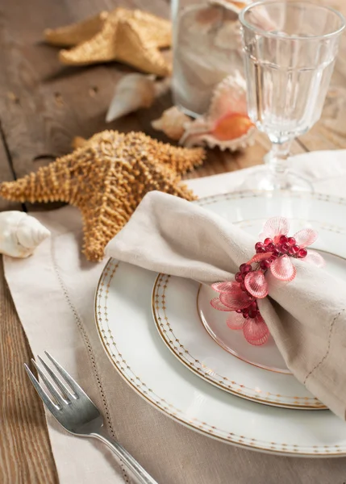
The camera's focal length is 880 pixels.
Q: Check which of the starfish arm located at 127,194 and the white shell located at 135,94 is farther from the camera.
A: white shell
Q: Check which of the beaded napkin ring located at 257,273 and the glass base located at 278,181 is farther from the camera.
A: glass base
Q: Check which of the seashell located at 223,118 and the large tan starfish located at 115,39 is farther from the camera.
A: large tan starfish
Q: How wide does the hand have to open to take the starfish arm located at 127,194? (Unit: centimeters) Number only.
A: 3.3
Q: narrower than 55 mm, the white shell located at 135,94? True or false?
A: True
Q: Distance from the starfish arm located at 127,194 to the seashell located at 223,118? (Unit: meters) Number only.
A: 0.156
